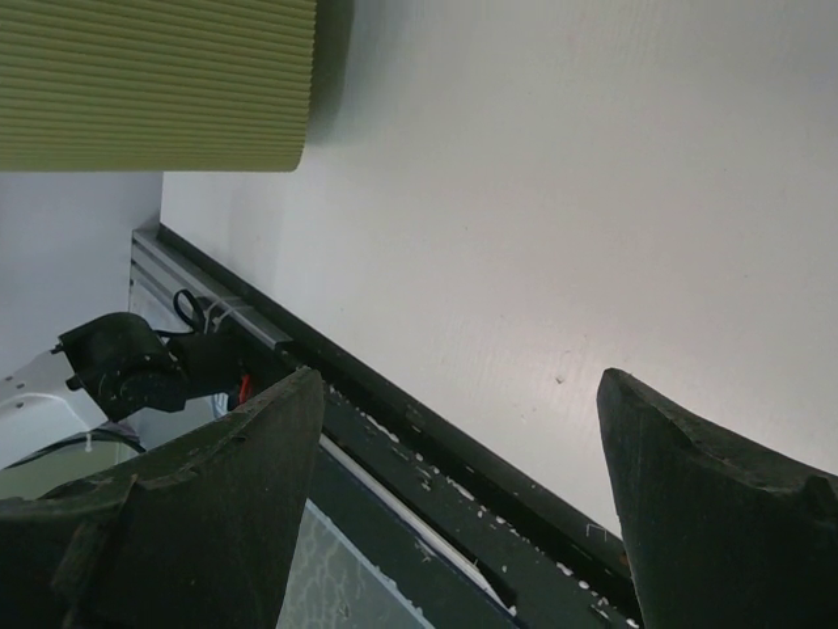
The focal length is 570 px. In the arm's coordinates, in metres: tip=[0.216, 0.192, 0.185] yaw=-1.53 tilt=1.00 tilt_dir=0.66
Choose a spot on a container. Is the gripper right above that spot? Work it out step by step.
Container: at (104, 85)
Going straight down, the gripper lands at: (702, 311)
Offset right in the image: about -0.277 m
Offset up in the image: about 0.121 m
Image right, in the arm's axes = (cos(yaw), sin(yaw)) = (cos(-1.53), sin(-1.53)) = (0.041, -0.999)
Image up, in the arm's axes = (-sin(yaw), cos(yaw)) = (0.999, 0.041)
Move = offset right * image right + offset up * image up = -0.277 * (0.041, -0.999) + 0.121 * (0.999, 0.041) = (0.110, 0.282) m
New position = tip + move = (0.216, 0.192) + (0.110, 0.282) = (0.326, 0.474) m
Distance to move = sqrt(0.110^2 + 0.282^2) = 0.303 m
Lined up (within 0.02 m)? 0.303 >= 0.02, so no
